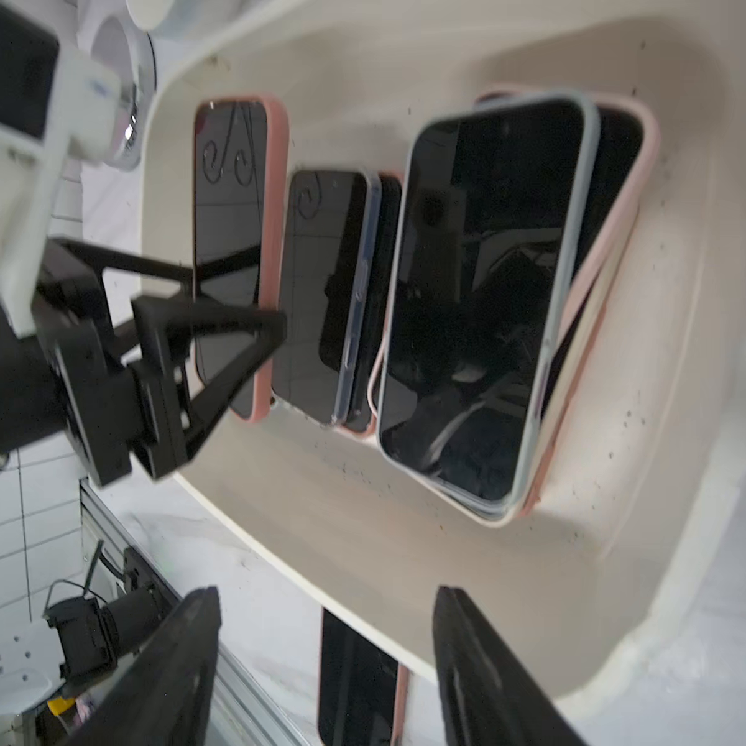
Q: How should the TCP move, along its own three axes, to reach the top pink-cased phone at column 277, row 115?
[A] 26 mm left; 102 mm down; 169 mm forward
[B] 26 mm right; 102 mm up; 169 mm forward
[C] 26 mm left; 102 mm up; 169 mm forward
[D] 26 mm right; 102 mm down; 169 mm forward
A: [C]
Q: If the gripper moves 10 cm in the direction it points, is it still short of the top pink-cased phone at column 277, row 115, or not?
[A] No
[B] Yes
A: [B]
